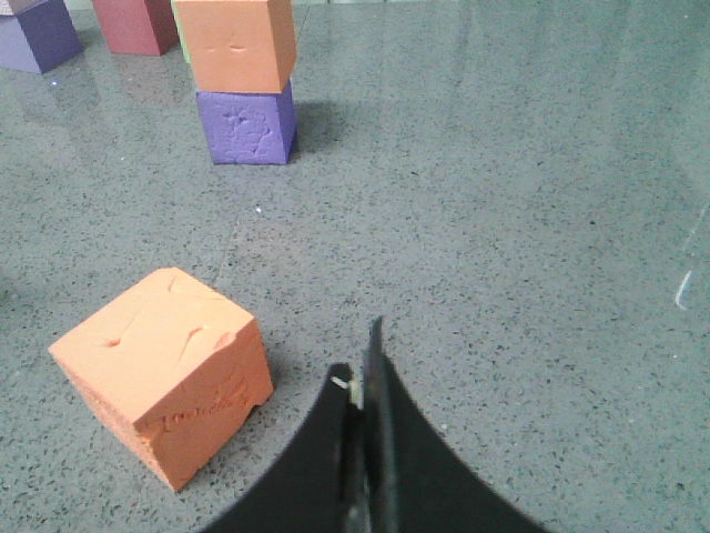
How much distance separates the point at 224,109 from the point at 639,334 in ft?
0.994

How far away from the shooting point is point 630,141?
42.8 centimetres

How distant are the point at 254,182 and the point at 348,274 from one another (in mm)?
122

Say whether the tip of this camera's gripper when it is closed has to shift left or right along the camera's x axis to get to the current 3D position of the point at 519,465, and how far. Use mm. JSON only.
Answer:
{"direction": "right", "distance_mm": 72}

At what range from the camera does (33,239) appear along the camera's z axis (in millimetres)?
373

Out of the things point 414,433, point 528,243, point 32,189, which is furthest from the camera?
point 32,189

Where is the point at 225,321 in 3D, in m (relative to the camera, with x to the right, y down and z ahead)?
(-0.054, 0.029, 0.235)

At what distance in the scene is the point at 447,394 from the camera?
0.272 metres

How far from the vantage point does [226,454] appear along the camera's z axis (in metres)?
0.254

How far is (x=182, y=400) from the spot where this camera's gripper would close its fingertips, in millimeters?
127

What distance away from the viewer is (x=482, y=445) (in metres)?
0.252

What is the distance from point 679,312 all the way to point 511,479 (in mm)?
143

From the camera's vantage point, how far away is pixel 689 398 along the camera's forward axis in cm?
26.6

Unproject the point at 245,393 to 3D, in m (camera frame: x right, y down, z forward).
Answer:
(-0.049, 0.065, 0.255)

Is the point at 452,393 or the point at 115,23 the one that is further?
the point at 115,23

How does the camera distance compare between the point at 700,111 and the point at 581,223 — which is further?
the point at 700,111

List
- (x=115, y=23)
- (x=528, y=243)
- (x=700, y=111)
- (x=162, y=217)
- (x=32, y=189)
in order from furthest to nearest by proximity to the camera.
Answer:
(x=115, y=23), (x=700, y=111), (x=32, y=189), (x=162, y=217), (x=528, y=243)

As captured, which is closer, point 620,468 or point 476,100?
point 620,468

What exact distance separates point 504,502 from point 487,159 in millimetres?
377

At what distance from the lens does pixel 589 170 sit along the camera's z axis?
0.403 metres

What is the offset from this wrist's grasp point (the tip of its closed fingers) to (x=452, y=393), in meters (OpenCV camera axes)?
(0.047, 0.037, 0.155)

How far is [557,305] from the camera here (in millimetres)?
310

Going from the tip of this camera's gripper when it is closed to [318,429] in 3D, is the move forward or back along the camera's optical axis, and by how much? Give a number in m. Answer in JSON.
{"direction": "back", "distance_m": 0.030}

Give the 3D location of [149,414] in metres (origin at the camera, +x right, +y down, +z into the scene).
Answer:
(-0.076, 0.060, 0.207)

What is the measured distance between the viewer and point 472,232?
1.177ft

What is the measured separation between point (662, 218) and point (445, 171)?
14.7 centimetres

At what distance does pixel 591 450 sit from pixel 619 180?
218 mm
